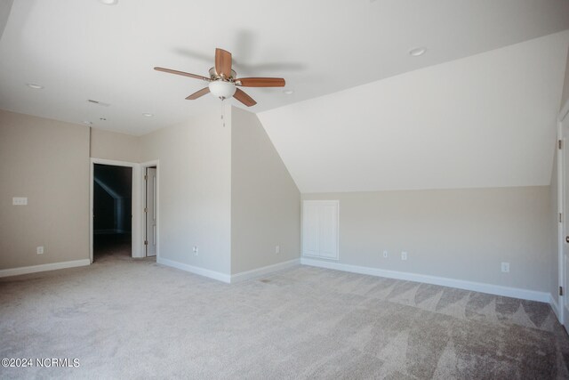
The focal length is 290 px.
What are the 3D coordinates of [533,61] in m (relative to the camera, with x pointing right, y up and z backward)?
(2.26, 1.16, -2.63)

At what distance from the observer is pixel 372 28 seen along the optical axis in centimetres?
240

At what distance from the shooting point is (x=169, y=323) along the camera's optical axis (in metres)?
2.84

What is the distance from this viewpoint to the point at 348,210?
504 cm

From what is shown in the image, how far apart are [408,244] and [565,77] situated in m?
2.64

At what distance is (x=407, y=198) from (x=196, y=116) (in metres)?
3.63

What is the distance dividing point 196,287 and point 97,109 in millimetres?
3091

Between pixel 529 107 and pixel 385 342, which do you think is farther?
pixel 529 107

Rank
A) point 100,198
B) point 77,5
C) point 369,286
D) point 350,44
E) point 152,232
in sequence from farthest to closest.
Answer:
point 100,198 > point 152,232 > point 369,286 > point 350,44 > point 77,5

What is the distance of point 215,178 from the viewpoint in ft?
14.7

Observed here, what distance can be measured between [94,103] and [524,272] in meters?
6.13

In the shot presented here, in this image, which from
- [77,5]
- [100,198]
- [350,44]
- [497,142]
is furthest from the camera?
[100,198]

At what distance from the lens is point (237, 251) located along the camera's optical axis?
4.31 m

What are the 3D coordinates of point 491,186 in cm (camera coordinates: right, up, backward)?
(270, 5, -380)

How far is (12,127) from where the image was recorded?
15.4 feet

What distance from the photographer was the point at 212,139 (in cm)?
456

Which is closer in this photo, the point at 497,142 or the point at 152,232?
the point at 497,142

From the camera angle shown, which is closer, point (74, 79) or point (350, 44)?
point (350, 44)

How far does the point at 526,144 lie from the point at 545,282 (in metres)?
1.64

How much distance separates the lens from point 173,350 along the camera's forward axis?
2.34 meters

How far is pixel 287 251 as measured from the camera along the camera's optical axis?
17.2 feet

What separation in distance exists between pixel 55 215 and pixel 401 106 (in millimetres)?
5844

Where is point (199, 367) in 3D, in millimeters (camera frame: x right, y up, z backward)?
(-614, -1279, -2104)
